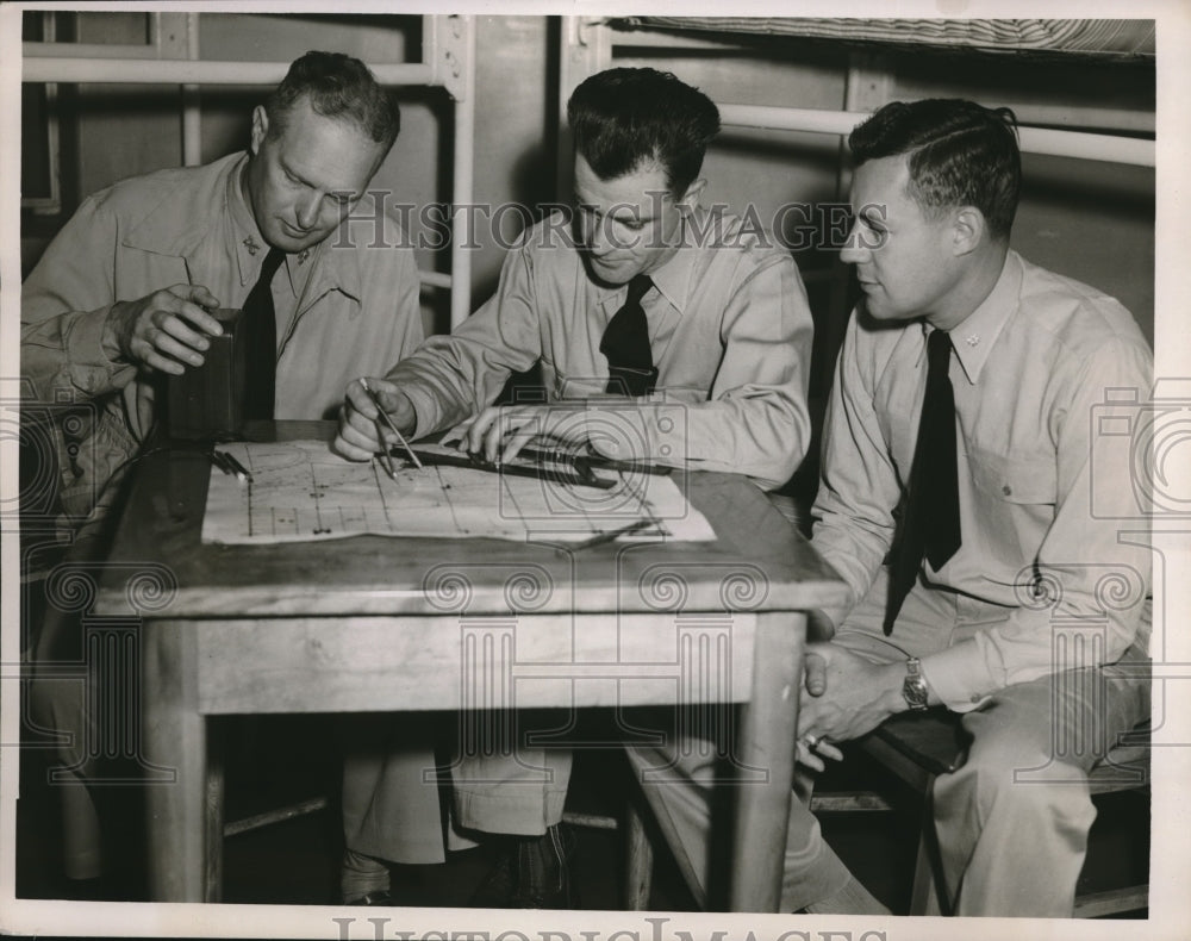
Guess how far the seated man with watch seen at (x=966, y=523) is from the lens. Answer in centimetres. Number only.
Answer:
242.0
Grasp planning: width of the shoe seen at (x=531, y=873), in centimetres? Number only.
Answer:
10.8
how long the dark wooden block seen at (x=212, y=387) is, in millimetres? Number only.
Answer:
163
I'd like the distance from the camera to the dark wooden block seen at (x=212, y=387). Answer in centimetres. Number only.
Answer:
229.4
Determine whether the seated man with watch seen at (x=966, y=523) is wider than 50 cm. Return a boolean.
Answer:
false
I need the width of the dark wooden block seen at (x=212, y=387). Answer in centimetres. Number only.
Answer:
9.0
